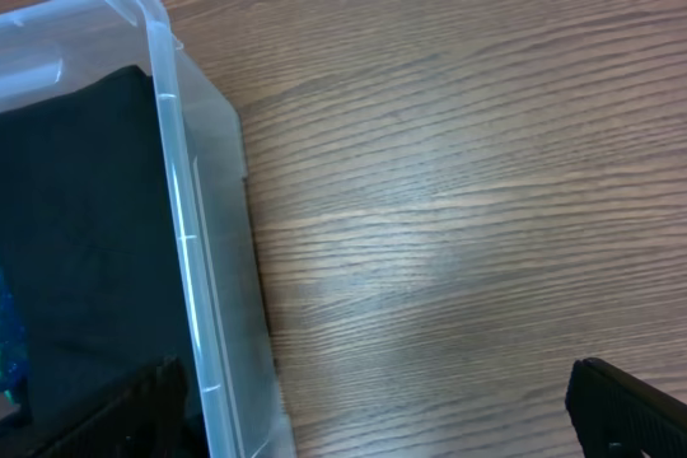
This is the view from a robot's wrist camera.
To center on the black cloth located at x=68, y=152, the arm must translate left.
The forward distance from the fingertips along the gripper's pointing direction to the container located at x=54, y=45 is 21.5 centimetres.
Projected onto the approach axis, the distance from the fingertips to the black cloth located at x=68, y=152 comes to 23.3 centimetres.
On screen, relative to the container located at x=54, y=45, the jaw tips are lower.
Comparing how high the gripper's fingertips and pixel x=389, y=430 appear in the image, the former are higher.
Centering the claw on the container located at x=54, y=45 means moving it 20.9 centimetres to the left and 6.9 centimetres up.
